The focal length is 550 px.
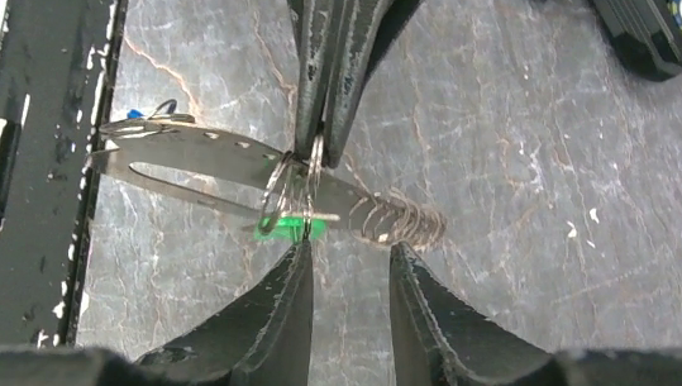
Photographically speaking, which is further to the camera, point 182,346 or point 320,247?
point 320,247

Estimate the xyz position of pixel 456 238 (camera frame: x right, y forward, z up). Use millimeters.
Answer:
(81, 382, -32)

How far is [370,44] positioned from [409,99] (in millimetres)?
261

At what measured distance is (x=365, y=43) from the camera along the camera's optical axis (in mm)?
133

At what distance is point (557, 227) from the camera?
1.320 ft

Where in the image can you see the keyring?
(203, 148)

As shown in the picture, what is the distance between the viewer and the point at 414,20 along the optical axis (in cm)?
40.2

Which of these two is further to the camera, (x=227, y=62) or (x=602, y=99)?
(x=602, y=99)

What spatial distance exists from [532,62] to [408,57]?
104mm

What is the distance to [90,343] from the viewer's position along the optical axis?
31.7 centimetres

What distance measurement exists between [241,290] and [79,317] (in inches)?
3.64

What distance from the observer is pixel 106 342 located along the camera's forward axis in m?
0.32

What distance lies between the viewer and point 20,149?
32.4 centimetres

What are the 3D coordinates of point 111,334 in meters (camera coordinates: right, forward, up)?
(-0.133, 0.320, -0.082)

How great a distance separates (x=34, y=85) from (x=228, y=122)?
0.378ft

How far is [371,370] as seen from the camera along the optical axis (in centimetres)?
35.2

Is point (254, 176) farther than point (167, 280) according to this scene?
No

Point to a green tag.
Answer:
[285, 224]

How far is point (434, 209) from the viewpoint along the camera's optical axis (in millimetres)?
382
